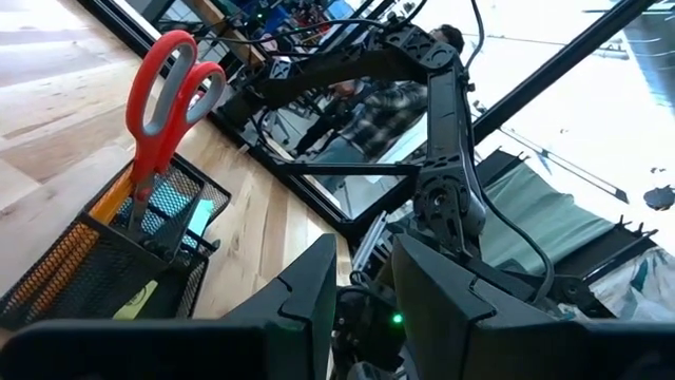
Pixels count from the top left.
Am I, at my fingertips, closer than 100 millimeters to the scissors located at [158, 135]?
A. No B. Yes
A. No
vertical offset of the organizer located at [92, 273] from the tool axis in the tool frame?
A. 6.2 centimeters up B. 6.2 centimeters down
B. 6.2 centimeters down
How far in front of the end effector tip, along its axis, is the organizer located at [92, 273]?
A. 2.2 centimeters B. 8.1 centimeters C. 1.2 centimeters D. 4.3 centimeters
B. 8.1 centimeters
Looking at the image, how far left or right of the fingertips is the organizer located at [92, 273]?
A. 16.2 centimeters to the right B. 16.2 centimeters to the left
B. 16.2 centimeters to the left
